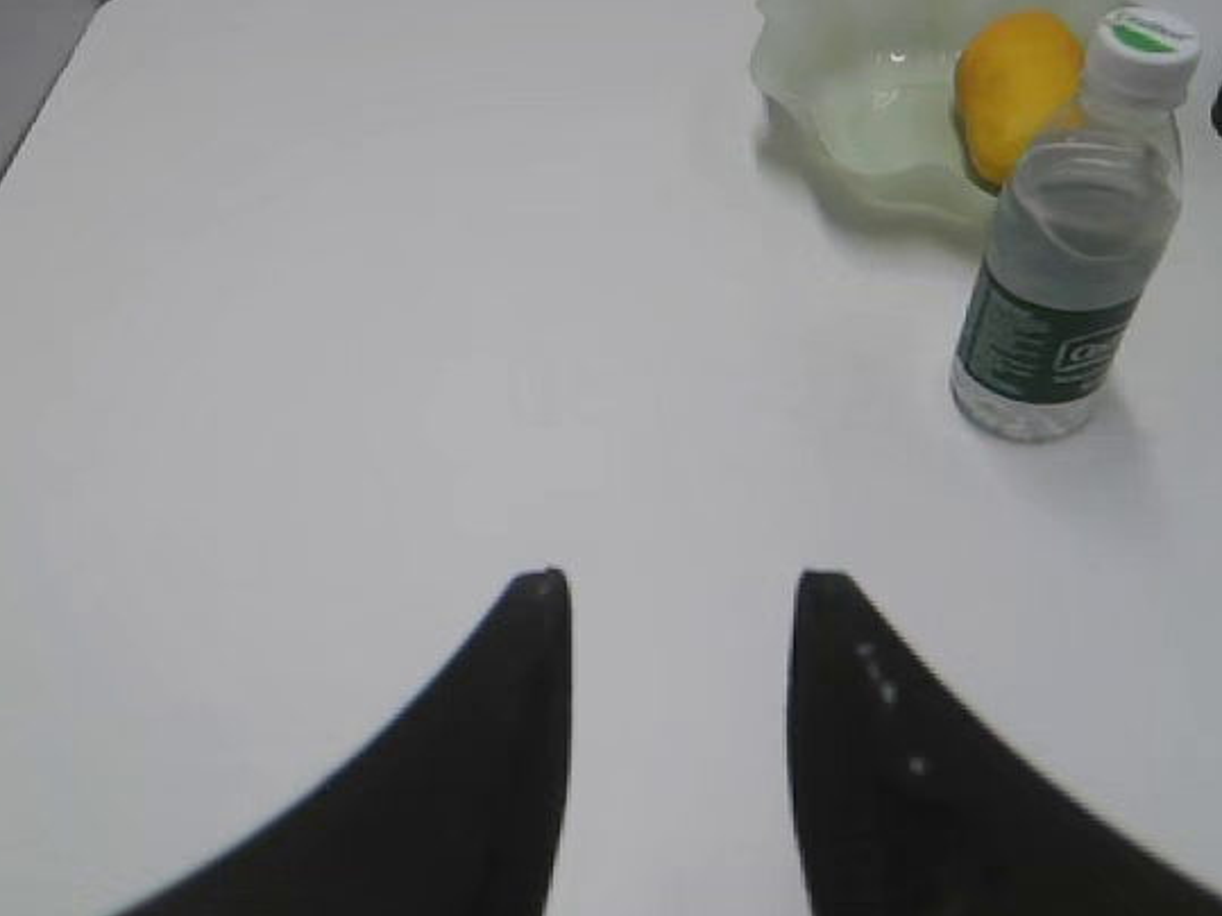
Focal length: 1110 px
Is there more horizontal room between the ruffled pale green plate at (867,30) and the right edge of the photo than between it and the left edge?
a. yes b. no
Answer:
b.
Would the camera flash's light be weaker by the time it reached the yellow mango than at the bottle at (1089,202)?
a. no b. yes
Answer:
b.
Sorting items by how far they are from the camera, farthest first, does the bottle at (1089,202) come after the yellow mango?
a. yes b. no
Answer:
a.
